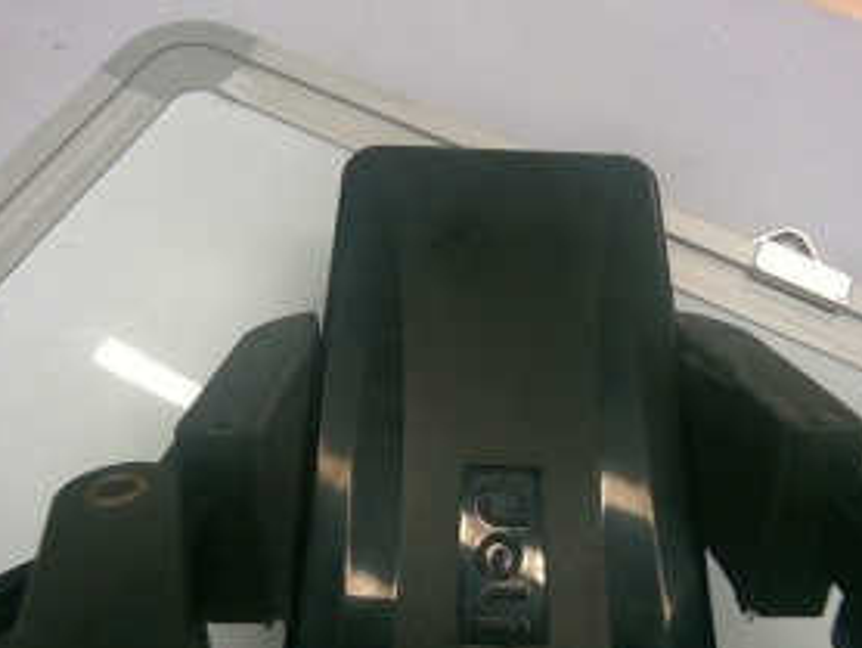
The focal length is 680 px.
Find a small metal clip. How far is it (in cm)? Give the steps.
Pixel: (789, 268)
Opposite edges: (759, 246), (849, 286)
Size in pixels = sqrt((849 - 759)^2 + (286 - 246)^2) = 98 px
True size ≈ 1.9 cm
Distance from the camera = focal length * true size / size in pixels = 680 * 1.9 / 98 = 13.2 cm
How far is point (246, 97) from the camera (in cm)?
14.5
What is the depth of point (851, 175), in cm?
16.1
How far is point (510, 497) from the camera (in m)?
0.075
